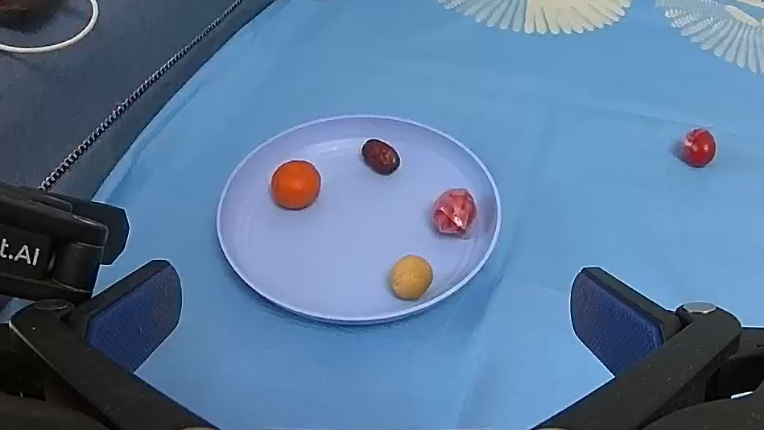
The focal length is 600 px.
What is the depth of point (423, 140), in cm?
47.5
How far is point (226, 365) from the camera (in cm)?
33.7
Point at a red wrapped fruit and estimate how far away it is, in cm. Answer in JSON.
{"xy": [452, 210], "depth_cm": 40.4}
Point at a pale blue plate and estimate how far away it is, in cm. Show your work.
Location: (294, 281)
Edges: (216, 220), (499, 220)
Apparent span = 499 - 216 = 283 px
Real span ≈ 19.5 cm
Distance from the camera = focal length · real span / apparent span = 600 · 19.5 / 283 = 41.3 cm
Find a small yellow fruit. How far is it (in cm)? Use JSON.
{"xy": [410, 277], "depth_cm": 36.5}
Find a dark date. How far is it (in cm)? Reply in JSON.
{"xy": [380, 156], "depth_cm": 46.0}
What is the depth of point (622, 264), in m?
0.386
